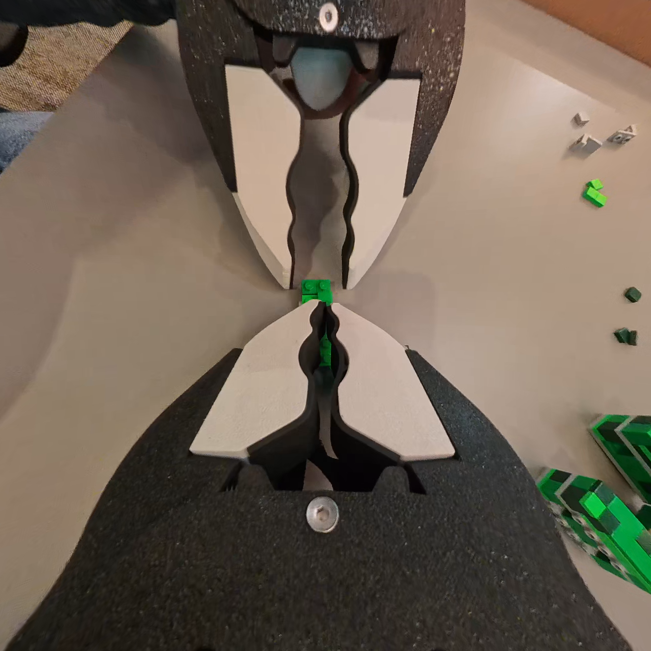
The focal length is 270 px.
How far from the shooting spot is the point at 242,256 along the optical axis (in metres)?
0.164

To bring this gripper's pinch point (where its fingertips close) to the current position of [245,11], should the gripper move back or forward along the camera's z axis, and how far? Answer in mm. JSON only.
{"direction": "back", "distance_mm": 59}

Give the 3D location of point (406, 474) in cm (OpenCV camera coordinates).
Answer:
(1.7, 3.2, 5.9)

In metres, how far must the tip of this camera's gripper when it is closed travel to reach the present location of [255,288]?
0.047

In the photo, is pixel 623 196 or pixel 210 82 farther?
pixel 623 196

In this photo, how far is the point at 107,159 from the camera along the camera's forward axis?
0.164 m

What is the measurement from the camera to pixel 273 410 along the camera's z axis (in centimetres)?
7.3

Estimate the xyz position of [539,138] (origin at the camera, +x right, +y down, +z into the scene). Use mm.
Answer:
(164, -144, 210)

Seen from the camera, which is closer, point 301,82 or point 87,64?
point 301,82

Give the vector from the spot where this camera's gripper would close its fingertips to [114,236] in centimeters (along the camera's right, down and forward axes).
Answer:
(-12.1, -4.1, 1.3)

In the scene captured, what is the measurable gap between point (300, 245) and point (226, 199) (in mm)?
54

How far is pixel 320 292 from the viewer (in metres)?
0.155

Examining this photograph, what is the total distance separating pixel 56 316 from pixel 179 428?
134 mm

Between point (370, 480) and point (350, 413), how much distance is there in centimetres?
9.8

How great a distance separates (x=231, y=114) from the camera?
10.1 cm

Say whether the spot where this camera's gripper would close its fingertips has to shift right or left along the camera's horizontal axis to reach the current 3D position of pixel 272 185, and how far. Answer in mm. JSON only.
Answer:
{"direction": "left", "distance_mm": 23}

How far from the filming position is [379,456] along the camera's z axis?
6.5 centimetres

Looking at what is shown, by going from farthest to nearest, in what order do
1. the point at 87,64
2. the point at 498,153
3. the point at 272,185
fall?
the point at 87,64 → the point at 498,153 → the point at 272,185

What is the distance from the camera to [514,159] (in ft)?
0.667

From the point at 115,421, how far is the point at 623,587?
0.961ft

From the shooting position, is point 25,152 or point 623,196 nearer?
point 25,152

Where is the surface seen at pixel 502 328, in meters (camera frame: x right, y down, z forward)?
(0.114, 0.002, 0.176)

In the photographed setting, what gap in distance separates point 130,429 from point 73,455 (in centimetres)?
2.7

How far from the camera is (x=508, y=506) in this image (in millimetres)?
54

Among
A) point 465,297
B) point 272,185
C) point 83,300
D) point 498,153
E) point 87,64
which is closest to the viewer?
point 272,185

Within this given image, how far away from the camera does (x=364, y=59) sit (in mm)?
95

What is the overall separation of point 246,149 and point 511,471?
13.3 centimetres
